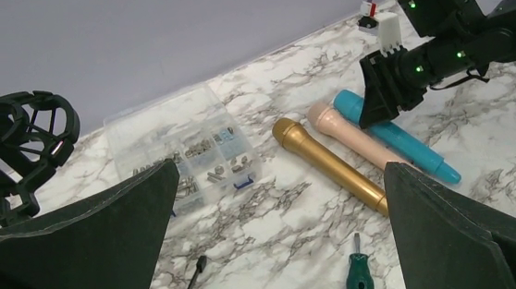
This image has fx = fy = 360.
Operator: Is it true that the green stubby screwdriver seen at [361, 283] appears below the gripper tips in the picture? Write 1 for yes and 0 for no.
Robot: 1
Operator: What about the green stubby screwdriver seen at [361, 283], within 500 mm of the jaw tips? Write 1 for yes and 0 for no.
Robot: 1
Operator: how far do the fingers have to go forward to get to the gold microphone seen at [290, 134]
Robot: 11.3 in
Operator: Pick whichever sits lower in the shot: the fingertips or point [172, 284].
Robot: point [172, 284]
